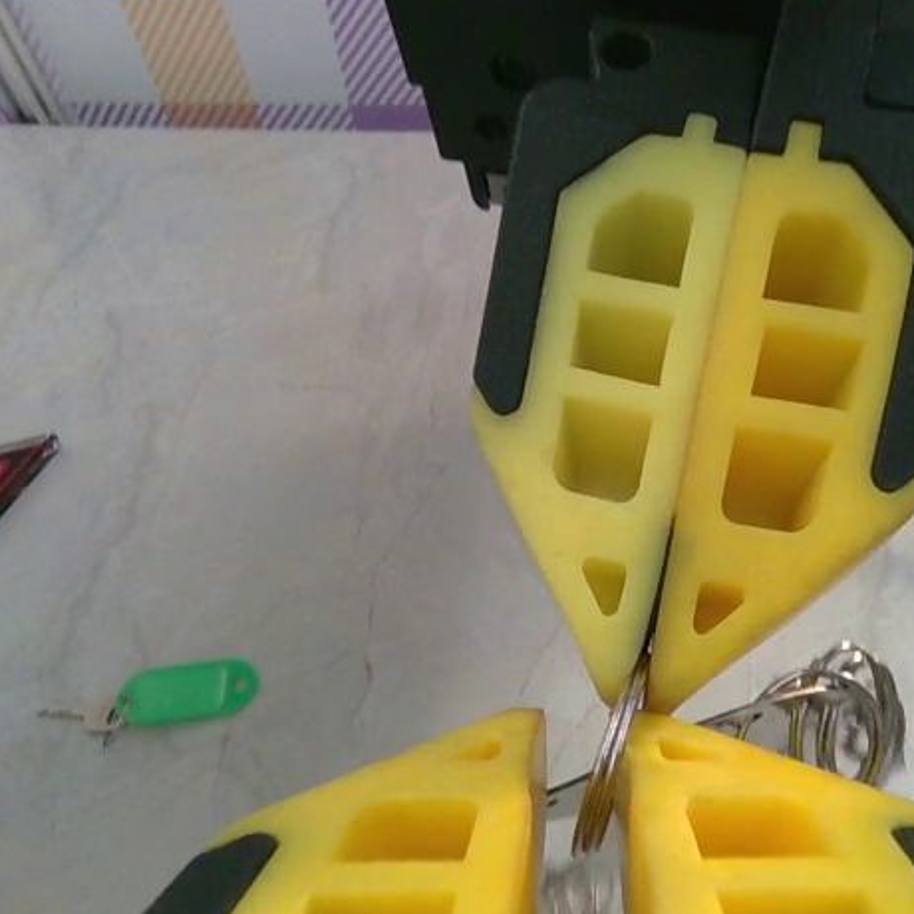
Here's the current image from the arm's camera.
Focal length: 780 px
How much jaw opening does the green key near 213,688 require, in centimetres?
Approximately 2.1 centimetres.
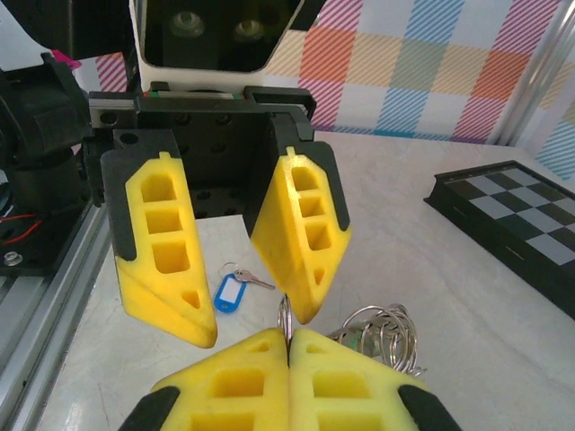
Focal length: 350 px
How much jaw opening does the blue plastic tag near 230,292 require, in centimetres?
Approximately 2.3 centimetres.
